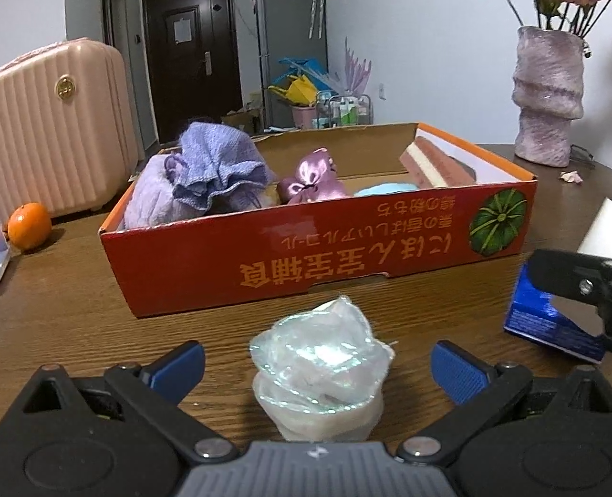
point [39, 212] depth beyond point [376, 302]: 11.2 cm
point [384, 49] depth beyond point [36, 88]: 128.6 cm
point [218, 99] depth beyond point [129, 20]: 122.8 cm
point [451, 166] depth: 30.1 cm
